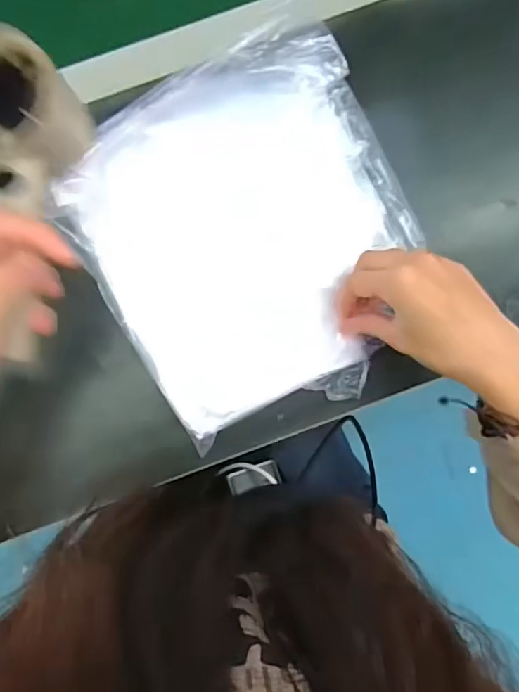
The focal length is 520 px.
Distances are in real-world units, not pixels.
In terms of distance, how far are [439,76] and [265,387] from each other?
294 millimetres

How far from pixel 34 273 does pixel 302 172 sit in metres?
0.248

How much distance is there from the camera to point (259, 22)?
415mm

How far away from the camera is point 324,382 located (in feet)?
1.415

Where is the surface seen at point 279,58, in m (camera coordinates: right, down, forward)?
(0.014, -0.221, 0.414)

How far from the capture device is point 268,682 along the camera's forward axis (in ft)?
0.791

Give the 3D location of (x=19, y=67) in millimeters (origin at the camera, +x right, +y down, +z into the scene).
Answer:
(-119, -137, 254)

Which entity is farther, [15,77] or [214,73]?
[214,73]

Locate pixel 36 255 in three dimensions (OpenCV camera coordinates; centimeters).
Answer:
(-11.7, -4.7, 26.4)

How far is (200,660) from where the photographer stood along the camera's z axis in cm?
24.3

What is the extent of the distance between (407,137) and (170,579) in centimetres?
39.4

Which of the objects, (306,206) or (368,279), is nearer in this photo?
(368,279)

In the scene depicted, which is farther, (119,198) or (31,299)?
(119,198)

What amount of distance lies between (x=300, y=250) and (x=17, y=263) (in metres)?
0.243

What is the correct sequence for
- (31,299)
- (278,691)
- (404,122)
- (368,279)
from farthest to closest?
(404,122) → (368,279) → (31,299) → (278,691)

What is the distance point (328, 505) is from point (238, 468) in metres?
0.110

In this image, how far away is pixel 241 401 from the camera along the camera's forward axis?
1.377 feet

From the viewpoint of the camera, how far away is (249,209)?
43.5cm

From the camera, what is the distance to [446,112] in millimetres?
457

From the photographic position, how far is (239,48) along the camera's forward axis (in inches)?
16.23

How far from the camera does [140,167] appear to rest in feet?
1.334

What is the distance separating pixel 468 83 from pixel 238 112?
195mm

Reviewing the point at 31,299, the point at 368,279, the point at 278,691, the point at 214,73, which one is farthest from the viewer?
the point at 214,73
